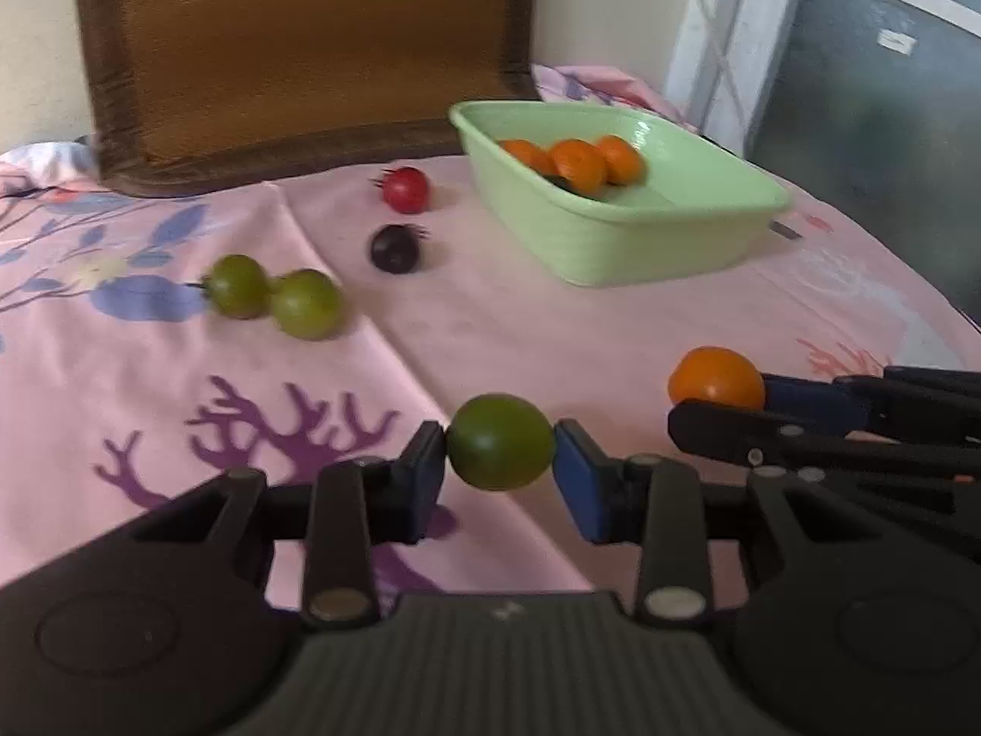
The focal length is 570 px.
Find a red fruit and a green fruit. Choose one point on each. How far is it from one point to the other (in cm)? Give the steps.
Red fruit: at (406, 190), depth ≈ 31.1 cm
Green fruit: at (499, 441), depth ≈ 13.9 cm
Difference across the image ≈ 11.1 cm
Depth difference = 31.1 - 13.9 = 17.2 cm
Total distance = √(difference across the image² + depth difference²) = √(11.1² + 17.2²) = 20.5 cm
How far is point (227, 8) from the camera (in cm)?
33.0
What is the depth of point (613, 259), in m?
0.267
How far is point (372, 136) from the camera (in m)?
0.398
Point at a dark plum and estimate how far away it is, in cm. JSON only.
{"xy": [395, 249], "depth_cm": 25.8}
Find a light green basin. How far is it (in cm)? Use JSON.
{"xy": [645, 225], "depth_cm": 25.0}
